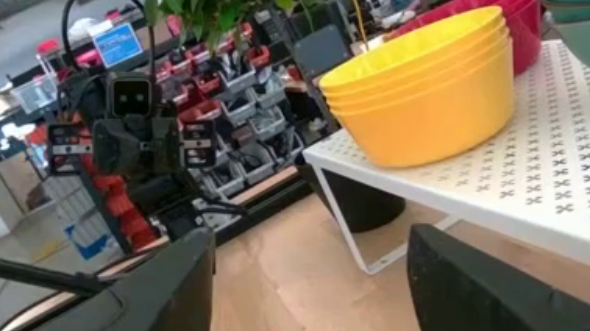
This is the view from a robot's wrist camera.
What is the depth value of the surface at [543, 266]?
~397 millimeters.
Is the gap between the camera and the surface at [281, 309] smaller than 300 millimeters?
Nope.
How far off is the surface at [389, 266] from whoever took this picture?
~491 millimeters.
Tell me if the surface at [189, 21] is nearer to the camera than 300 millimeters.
Nope.
